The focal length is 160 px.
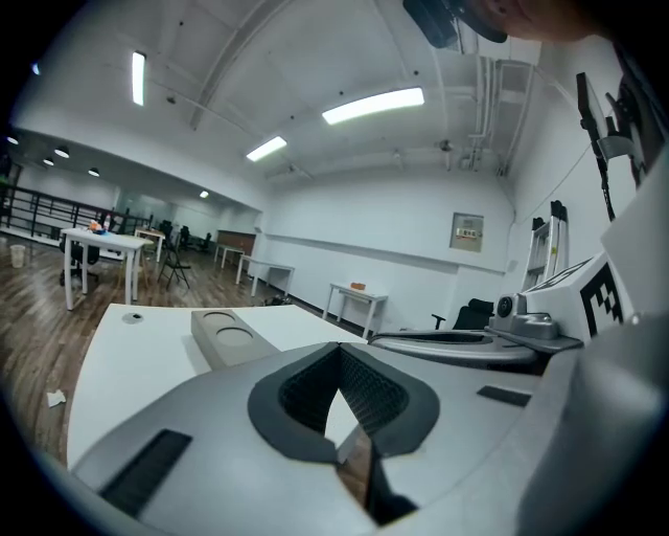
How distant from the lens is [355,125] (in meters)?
2.031

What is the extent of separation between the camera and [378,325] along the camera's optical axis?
2.521 meters

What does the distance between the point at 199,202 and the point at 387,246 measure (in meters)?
6.189

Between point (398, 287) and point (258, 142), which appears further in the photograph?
point (258, 142)

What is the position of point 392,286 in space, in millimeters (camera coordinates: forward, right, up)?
(2483, 896, -327)

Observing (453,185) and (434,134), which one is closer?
(434,134)

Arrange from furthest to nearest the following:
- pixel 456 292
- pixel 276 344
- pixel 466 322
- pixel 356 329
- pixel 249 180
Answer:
1. pixel 249 180
2. pixel 356 329
3. pixel 456 292
4. pixel 466 322
5. pixel 276 344

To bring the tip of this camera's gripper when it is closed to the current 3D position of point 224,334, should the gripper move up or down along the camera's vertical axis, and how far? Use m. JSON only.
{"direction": "down", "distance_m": 0.093}

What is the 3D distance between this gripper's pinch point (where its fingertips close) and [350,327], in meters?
2.831

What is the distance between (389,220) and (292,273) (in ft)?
7.996

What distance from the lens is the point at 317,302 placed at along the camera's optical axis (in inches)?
127.70

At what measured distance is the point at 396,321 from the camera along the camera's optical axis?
2367mm

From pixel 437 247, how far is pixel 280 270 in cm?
346.4

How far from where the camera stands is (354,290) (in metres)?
2.254

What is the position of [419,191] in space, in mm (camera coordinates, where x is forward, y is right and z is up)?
(2283, 1346, 1230)

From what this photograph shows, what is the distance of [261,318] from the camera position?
1.848 feet

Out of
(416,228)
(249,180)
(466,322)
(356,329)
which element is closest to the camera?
(466,322)

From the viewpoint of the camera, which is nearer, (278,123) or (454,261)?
(454,261)

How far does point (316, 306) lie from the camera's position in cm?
324.1

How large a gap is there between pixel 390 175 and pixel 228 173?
387.0cm

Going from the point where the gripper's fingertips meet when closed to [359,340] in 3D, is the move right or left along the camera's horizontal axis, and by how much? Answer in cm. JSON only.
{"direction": "right", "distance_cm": 7.8}

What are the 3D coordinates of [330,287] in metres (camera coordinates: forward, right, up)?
(2.436, -0.100, -0.328)

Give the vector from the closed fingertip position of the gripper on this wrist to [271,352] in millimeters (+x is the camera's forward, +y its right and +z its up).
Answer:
(169, -139, -117)

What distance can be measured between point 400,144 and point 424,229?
4.672ft

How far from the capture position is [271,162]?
347.2cm

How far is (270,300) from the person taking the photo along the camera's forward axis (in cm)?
271.4

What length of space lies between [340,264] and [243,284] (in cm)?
245.0
